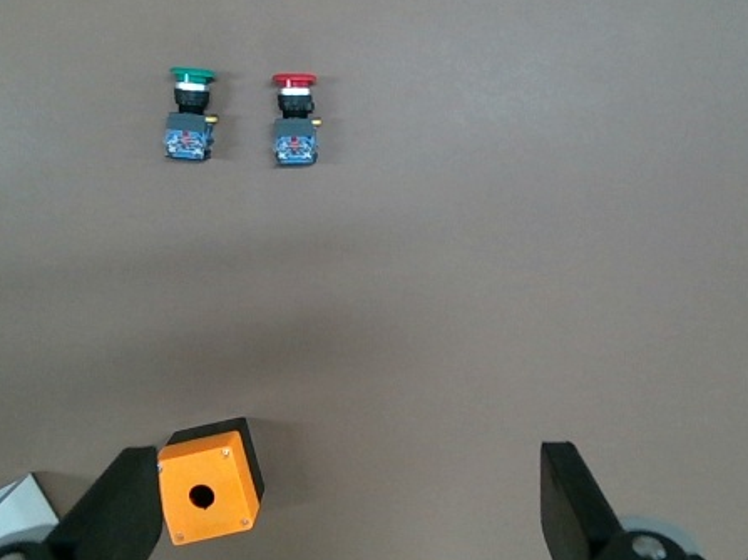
[INFO] end effector approach offset of the orange box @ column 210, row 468: 37.0 centimeters
[INFO] the orange box L/R of the jaws: left
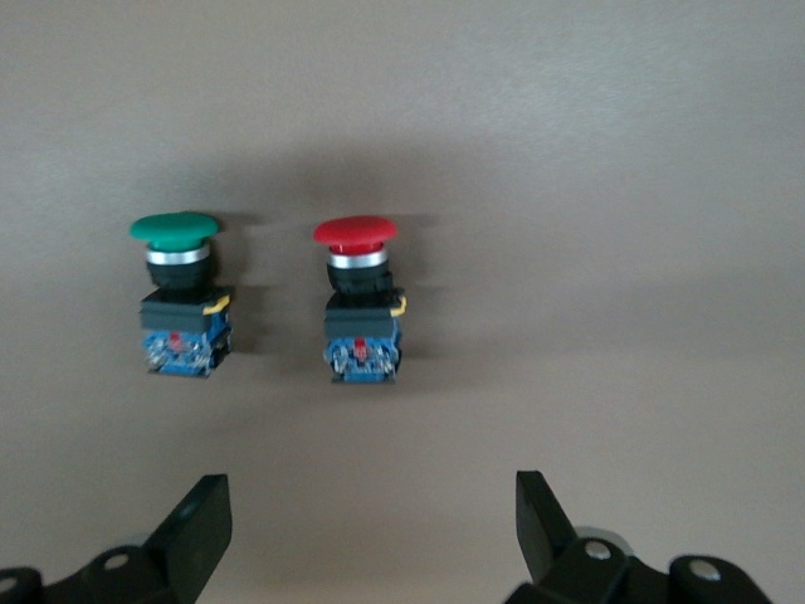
[INFO] end effector approach offset of the green button @ column 180, row 232: 7.6 centimeters
[INFO] the green button @ column 180, row 232 L/R of the jaws: left
